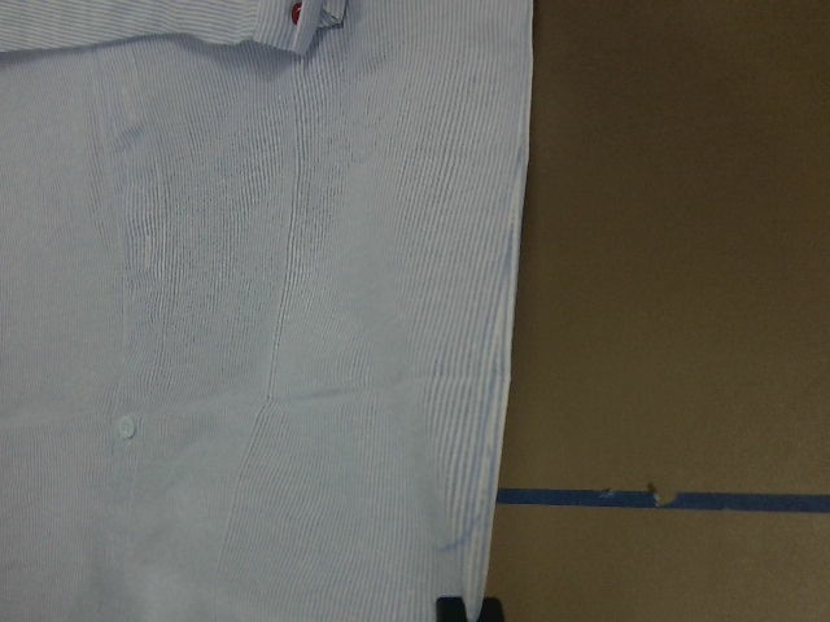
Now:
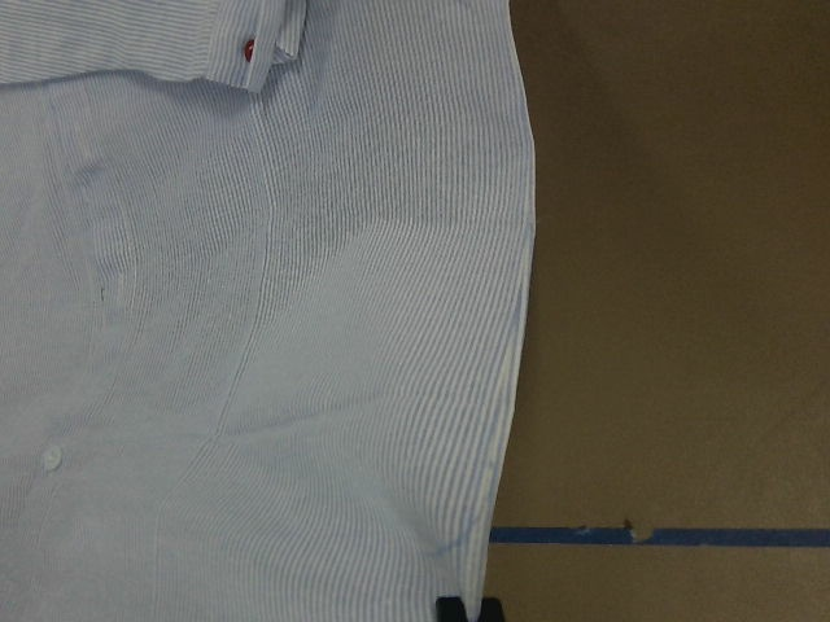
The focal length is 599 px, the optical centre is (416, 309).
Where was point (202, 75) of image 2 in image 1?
[251, 38]
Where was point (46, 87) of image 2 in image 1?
[93, 50]
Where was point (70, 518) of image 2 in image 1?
[97, 476]
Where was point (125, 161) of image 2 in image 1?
[167, 123]
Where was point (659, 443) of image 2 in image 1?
[685, 407]
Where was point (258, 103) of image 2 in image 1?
[299, 64]
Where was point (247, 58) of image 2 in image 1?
[293, 21]
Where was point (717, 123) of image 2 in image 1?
[752, 88]
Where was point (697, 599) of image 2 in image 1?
[718, 565]
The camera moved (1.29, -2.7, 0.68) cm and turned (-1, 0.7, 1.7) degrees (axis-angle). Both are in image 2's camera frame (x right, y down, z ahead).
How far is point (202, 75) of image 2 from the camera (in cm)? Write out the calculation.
In image 1: (251, 38)
Lens distortion: small
Without the rotation = (251, 38) rotated by (1, -0.7, -1.7) degrees = (234, 30)
Disparity in y = 30 − 75 = -45 px
Pixels from centre = 30 − 309 = -279 px
Depth = (focal length × move down − pixels from centre × move ahead) ÷ disparity = (599 × (-2.7) − (-279) × 0.68) ÷ (-45) = (-1617.3 − (-189.72)) ÷ (-45) = -1427.58 ÷ (-45) = 31.7 cm
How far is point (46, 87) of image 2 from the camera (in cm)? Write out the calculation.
In image 1: (93, 50)
Lens distortion: small
Without the rotation = (93, 50) rotated by (1, -0.7, -1.7) degrees = (73, 46)
Disparity in y = 46 − 87 = -41 px
Pixels from centre = 46 − 309 = -263 px
Depth = (focal length × move down − pixels from centre × move ahead) ÷ disparity = (599 × (-2.7) − (-263) × 0.68) ÷ (-41) = (-1617.3 − (-178.84)) ÷ (-41) = -1438.46 ÷ (-41) = 35.1 cm
